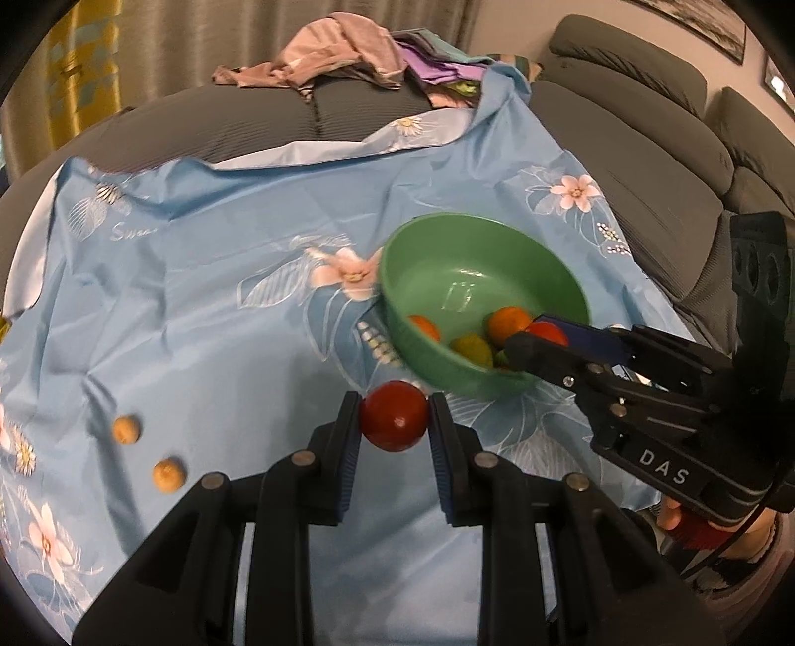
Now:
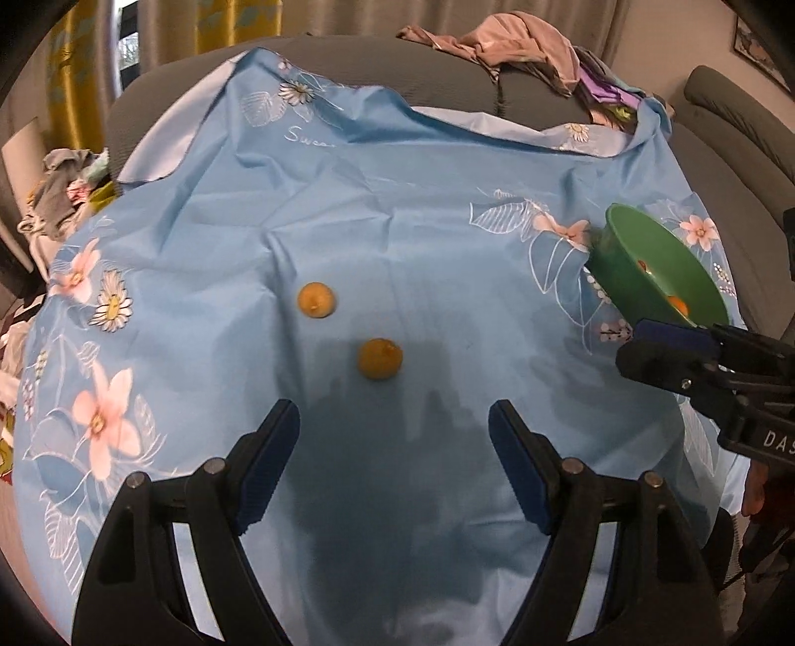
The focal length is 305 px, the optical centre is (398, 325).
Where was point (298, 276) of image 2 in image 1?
[118, 405]
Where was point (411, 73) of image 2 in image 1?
[213, 127]
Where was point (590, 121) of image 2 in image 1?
[429, 107]
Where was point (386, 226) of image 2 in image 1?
[164, 341]
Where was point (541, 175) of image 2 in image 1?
[362, 192]
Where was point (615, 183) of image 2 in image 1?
[465, 167]
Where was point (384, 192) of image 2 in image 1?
[176, 288]
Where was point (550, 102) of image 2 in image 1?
[377, 101]
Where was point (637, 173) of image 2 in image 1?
[492, 147]
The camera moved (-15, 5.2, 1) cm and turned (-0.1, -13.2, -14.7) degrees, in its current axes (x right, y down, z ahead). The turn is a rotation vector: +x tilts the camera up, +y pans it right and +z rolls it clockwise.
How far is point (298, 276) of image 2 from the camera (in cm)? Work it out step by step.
Same point in image 1: (118, 405)
Lens distortion: too large to triangulate
Estimated depth ≈ 24.1 cm
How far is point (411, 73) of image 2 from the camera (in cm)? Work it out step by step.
Same point in image 1: (213, 127)
Lens distortion: too large to triangulate
Estimated depth ≈ 40.2 cm
